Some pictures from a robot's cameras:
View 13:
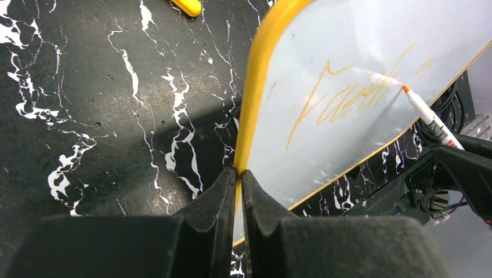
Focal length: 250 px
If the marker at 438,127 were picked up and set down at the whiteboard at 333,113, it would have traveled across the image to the left.
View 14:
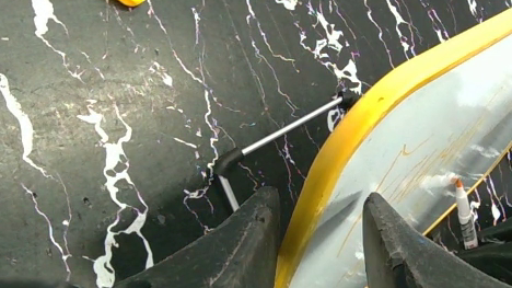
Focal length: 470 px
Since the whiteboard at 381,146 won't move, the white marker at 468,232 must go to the left in the image to meet it.
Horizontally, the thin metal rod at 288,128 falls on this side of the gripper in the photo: left
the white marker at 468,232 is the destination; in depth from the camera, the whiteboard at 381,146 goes farther
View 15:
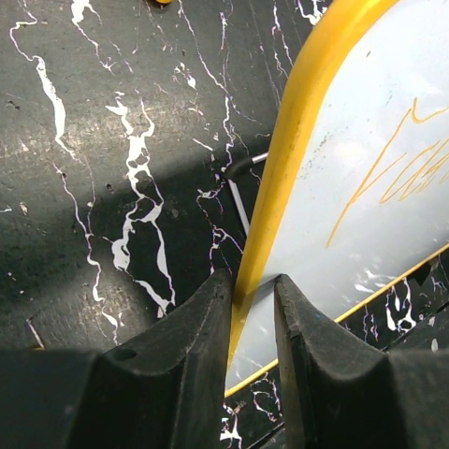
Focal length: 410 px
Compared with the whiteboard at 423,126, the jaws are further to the left in the image.
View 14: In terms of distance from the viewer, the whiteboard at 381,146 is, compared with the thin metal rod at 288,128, closer.
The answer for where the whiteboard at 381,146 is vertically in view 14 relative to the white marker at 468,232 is up.
